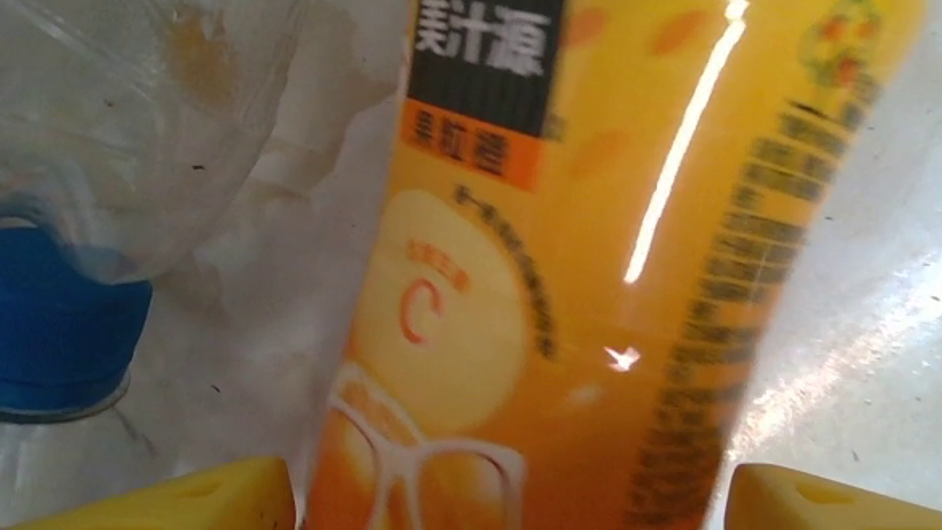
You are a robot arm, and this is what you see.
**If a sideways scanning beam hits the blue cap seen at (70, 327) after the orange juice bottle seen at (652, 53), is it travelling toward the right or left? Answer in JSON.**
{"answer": "left"}

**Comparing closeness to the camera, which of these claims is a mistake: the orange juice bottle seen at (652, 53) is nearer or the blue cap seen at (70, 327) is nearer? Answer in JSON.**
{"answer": "the blue cap is nearer"}

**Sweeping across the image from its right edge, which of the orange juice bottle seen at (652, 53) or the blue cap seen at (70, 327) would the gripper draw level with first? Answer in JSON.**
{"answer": "the orange juice bottle"}

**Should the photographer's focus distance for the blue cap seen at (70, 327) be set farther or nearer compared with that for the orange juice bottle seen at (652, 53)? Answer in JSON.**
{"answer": "farther"}

